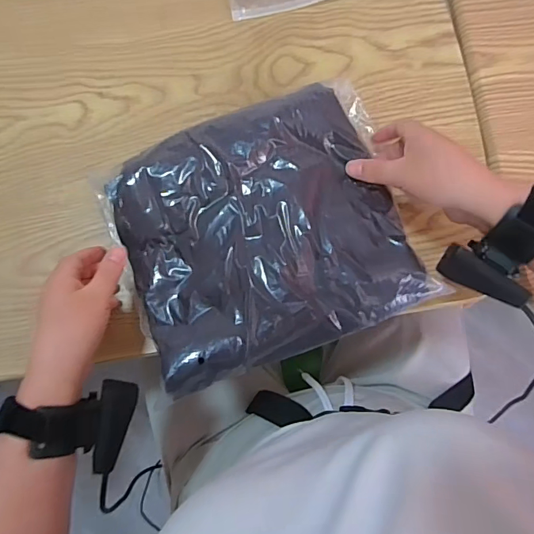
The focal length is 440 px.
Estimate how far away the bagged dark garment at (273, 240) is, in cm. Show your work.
Opposite edges: (118, 298), (389, 189)
Actual size ≈ 26.5 cm
Apparent size = √((389 - 118)² + (298 - 189)²) = 292 px
Distance from the camera = focal length × actual size / apparent size = 440 × 26.5 / 292 = 39.9 cm
